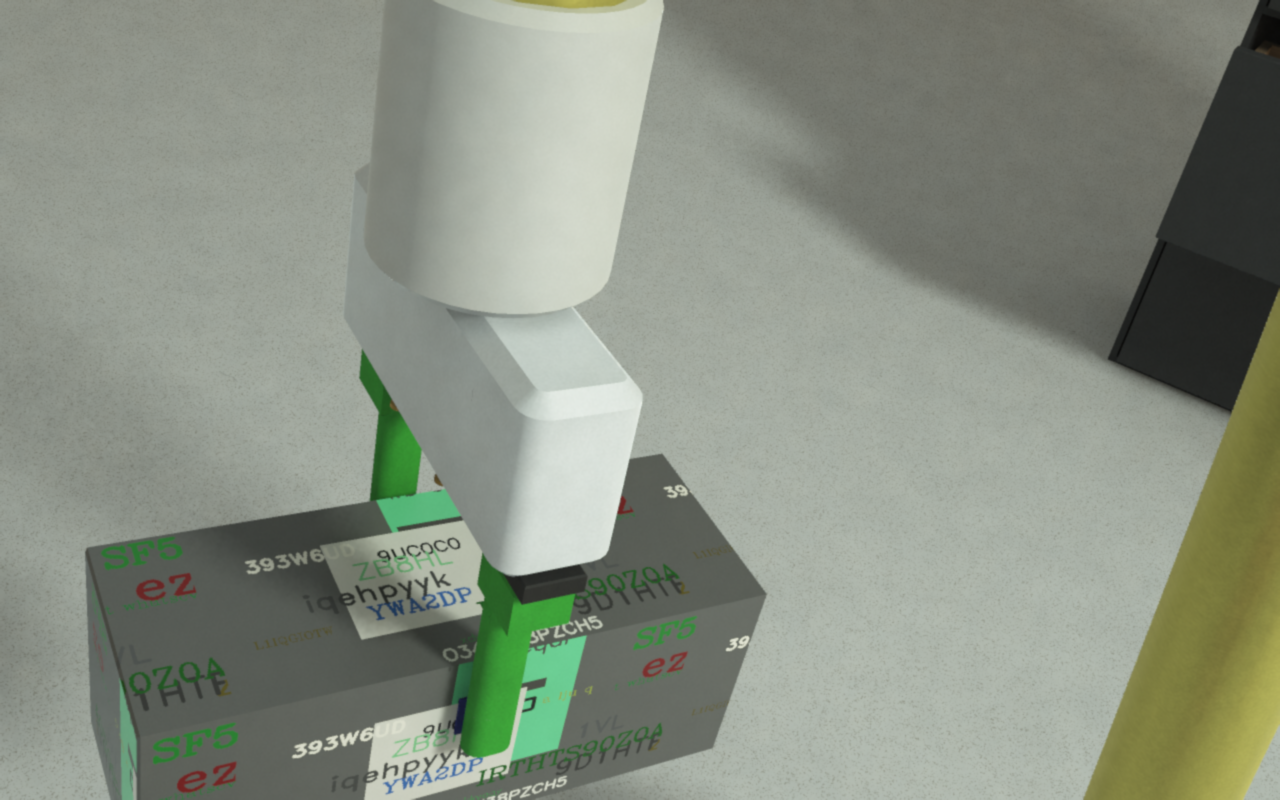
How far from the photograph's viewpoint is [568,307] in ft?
1.089

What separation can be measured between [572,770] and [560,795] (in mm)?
363

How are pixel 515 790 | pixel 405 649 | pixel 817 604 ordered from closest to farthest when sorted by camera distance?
pixel 405 649 → pixel 515 790 → pixel 817 604

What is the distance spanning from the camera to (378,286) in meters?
0.376

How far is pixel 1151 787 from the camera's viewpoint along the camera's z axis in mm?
489

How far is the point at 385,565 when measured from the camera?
0.403 metres

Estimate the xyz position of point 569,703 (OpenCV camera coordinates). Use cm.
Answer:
(-2.1, 9.0, 41.3)

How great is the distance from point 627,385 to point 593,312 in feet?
2.995

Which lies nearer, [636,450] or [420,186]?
[420,186]

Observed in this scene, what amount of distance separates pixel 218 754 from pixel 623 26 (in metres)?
0.207

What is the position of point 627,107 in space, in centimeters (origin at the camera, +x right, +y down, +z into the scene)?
(-0.3, -6.5, 31.0)

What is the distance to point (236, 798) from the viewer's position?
36.9cm

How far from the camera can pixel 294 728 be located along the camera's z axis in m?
0.363

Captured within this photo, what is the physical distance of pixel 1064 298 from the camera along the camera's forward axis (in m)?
1.403

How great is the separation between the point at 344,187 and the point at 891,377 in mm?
548

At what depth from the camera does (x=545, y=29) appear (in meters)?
0.286

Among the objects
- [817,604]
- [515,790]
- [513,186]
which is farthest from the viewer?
[817,604]

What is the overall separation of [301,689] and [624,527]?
0.118 metres

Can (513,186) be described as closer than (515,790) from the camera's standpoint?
Yes

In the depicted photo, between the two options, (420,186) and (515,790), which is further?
(515,790)

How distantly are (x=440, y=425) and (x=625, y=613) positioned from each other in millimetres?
93

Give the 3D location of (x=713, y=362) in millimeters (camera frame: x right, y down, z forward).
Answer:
(63, -32, 1190)

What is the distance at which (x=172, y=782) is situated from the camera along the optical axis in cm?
35.4
